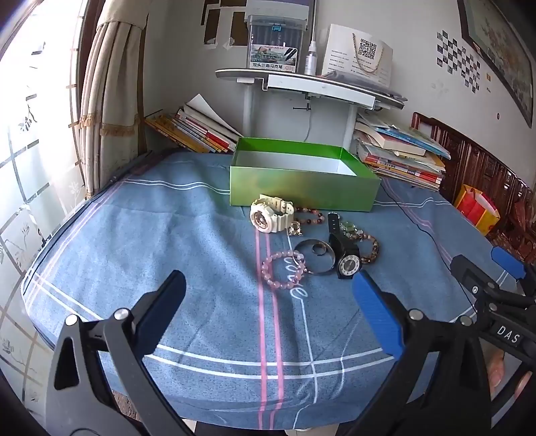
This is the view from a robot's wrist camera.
**To land on the black watch at pixel (345, 258), should the white shelf stand at pixel (311, 87) move up or down on screen?**
Down

**Looking at the frame, which way is the black watch at pixel (345, 258) from the open green box at pixel (303, 187), up or down?**
Down

**Compared with the cream watch at pixel (269, 214), is the white shelf stand at pixel (311, 87) down or up in the picture?**
Up

**Is the cream watch at pixel (269, 214) narrow enough for a 26 mm grip? True or false?**
False

**In this wrist-camera image, is the black watch at pixel (345, 258) farther from the camera than the white shelf stand at pixel (311, 87) or closer to it?**
Closer

**i need to know: does the black watch at pixel (345, 258) go farther from the camera or closer to the camera when it's moved to the open green box at pixel (303, 187)?**
Farther

